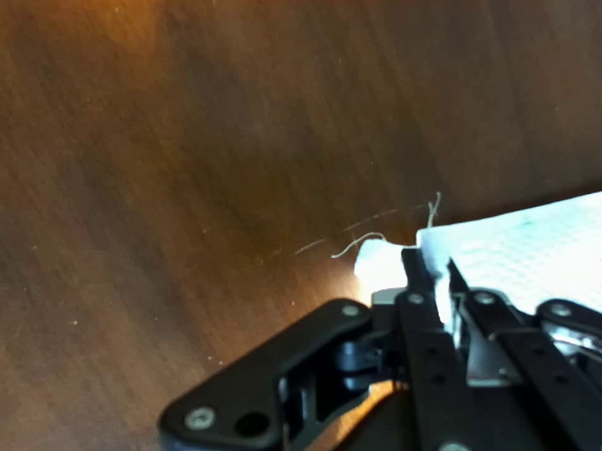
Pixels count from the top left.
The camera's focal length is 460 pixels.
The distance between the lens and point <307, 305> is 193 mm.
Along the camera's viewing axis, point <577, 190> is 213 mm out.
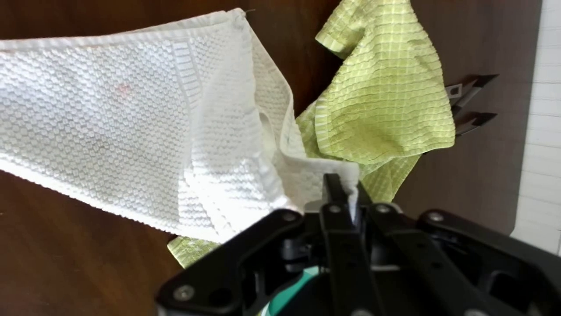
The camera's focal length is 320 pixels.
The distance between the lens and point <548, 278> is 90 mm.
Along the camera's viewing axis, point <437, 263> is 89 mm out.
